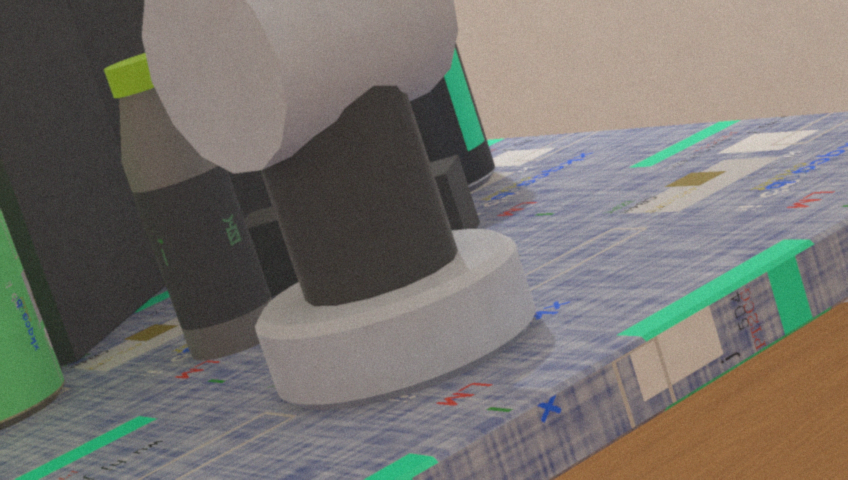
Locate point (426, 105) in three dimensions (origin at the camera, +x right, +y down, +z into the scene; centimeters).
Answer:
(0.1, -7.0, 103.8)

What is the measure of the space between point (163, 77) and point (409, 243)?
0.114 metres

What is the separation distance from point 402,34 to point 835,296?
0.199m

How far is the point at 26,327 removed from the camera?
89.0 cm

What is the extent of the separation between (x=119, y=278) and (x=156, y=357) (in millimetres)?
104

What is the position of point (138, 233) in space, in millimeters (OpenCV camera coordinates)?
(-151, -3, 1047)

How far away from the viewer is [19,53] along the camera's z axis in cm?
97.3

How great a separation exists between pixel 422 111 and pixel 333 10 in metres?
0.319

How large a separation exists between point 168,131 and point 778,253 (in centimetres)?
27.2

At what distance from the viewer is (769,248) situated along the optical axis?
0.775 m

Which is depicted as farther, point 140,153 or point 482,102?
point 482,102

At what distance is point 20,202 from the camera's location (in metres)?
0.940

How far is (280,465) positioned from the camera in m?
0.706

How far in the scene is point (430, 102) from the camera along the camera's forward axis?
103.9cm

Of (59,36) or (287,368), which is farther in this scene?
(59,36)

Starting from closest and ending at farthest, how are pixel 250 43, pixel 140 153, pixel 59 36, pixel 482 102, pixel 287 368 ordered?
1. pixel 250 43
2. pixel 287 368
3. pixel 140 153
4. pixel 59 36
5. pixel 482 102

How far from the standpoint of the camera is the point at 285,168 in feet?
2.450

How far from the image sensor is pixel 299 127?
722 millimetres

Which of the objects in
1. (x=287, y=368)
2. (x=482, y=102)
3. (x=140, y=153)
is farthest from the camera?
(x=482, y=102)

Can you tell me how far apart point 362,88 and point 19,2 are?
12.24 inches

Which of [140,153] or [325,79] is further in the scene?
[140,153]

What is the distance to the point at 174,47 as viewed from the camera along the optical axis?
29.32 inches

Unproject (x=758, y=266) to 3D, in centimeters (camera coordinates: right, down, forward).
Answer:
(12.8, 1.0, 75.6)
